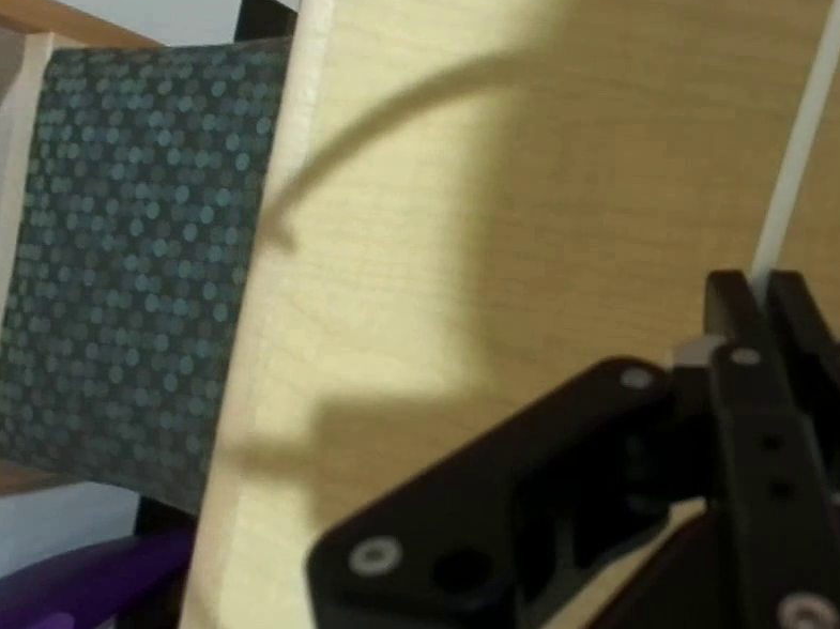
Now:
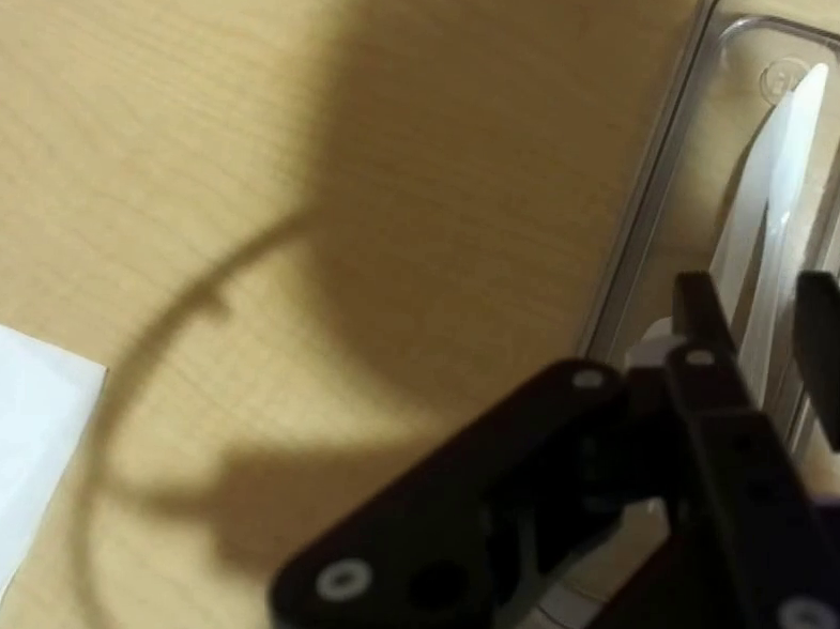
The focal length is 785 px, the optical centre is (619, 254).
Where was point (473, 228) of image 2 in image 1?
out of view
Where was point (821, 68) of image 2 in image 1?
out of view
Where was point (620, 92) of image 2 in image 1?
out of view
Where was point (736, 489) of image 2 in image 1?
on the gripper
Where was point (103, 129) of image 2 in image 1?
hidden
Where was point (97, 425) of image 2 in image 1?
out of view
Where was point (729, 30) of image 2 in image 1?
out of view
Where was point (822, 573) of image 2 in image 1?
on the gripper
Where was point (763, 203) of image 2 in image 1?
out of view
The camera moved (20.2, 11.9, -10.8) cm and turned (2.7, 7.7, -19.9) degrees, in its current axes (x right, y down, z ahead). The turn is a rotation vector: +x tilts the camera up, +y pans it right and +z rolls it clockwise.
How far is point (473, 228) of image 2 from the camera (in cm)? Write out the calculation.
In image 1: out of view, so can't triangulate
Estimated depth ≈ 32.4 cm
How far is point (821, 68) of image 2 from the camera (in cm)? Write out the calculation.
In image 1: out of view, so can't triangulate
Estimated depth ≈ 32.5 cm
